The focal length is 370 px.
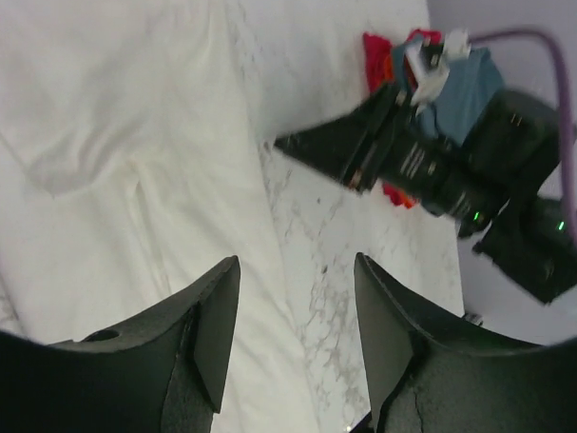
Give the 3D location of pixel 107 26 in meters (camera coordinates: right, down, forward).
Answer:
(-0.142, -0.149, 0.293)

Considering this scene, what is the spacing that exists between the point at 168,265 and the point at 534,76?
0.638 m

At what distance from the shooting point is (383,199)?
0.537 metres

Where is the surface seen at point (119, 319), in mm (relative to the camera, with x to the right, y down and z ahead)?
(-135, 82, 299)

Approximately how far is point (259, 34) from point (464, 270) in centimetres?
62.4

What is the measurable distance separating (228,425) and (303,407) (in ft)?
0.339

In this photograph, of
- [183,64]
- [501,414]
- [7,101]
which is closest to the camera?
[501,414]

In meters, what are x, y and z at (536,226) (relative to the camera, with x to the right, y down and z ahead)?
(0.198, 0.008, 0.289)

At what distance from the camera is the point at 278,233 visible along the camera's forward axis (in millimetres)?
409

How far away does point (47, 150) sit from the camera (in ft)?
0.878

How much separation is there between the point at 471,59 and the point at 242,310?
0.484m

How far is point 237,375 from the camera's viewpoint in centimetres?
37.5

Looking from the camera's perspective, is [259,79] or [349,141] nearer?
[349,141]

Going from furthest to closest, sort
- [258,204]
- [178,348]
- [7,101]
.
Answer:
1. [258,204]
2. [7,101]
3. [178,348]

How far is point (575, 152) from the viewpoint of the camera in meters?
0.581

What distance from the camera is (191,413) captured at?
83 mm

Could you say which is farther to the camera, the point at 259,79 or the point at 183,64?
the point at 259,79

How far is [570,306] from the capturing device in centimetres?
64.2

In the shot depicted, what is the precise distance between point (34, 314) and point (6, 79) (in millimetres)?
161

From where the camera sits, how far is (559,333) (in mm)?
667

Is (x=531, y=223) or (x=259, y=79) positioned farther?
(x=259, y=79)

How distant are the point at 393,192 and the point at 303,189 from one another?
16.5cm

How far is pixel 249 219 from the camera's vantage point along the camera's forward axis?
1.239 ft
